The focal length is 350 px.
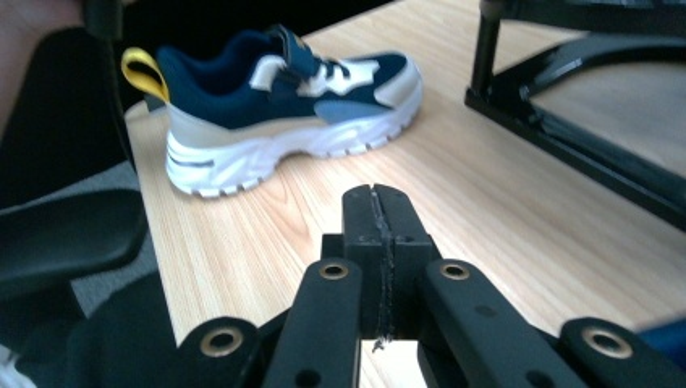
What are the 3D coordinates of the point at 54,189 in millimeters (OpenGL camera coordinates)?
(-954, 11, -1155)

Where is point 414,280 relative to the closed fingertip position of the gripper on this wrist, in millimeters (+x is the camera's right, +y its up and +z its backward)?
(7, -12, 36)

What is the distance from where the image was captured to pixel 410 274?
0.076 meters

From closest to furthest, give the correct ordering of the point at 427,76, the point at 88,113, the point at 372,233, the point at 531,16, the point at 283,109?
the point at 372,233
the point at 531,16
the point at 283,109
the point at 427,76
the point at 88,113

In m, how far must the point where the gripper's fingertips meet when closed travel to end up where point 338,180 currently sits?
0.165

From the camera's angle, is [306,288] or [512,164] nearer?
[306,288]

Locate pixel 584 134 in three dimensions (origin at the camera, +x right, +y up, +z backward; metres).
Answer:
(0.176, 0.042, -0.254)

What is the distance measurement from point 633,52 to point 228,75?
358 millimetres

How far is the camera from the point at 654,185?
0.216m

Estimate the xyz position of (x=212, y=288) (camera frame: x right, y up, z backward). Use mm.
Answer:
(-84, -62, -227)

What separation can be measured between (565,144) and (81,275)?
0.390 meters

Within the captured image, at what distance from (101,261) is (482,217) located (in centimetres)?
29.8

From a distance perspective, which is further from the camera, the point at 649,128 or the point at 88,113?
the point at 88,113

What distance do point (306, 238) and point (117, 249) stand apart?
171 mm

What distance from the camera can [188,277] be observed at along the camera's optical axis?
236mm

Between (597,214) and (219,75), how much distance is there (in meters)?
0.275

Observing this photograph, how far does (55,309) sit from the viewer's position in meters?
0.334

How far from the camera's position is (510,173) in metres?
0.254

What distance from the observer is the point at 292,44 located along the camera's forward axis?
239mm

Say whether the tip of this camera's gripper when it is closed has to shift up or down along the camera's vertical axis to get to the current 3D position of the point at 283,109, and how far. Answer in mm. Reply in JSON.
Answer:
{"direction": "up", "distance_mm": 67}

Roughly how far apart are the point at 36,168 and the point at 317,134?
1236 millimetres

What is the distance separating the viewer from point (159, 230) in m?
0.269

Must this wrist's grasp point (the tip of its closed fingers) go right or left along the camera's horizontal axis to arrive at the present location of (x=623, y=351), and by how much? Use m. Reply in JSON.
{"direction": "right", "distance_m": 0.033}

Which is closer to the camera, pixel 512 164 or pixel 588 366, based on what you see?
pixel 588 366

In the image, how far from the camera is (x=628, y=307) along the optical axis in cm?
18.0

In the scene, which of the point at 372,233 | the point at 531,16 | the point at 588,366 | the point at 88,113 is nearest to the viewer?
the point at 588,366

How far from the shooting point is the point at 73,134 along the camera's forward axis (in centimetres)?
105.1
